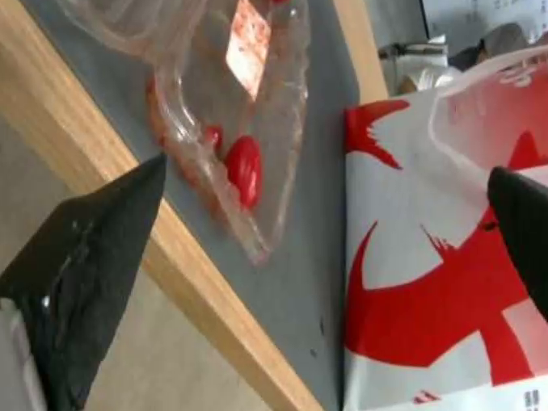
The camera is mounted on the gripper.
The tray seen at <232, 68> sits 24 cm from the camera.
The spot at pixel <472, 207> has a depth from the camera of 31 cm.
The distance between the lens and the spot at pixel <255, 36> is 27 cm.
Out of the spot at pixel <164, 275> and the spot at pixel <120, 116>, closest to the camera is the spot at pixel <120, 116>.
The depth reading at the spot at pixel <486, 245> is 30 cm.
